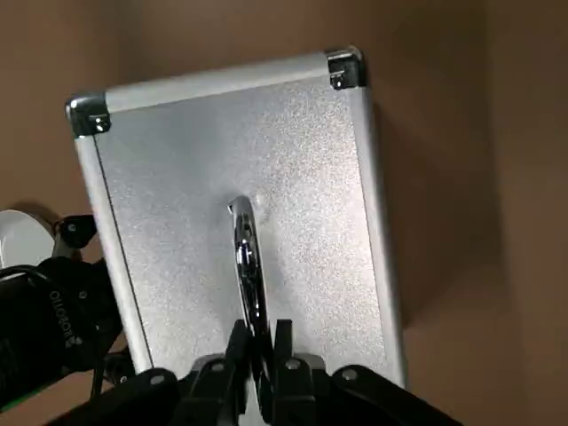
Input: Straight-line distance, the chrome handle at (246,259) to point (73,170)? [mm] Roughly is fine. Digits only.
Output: 437
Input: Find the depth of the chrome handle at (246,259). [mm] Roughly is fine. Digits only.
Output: 133
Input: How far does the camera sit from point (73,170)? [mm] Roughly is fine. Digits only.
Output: 465
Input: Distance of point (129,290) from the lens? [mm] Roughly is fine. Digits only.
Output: 173
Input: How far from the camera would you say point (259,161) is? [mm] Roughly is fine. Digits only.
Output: 164
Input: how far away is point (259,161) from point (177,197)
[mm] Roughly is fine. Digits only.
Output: 44
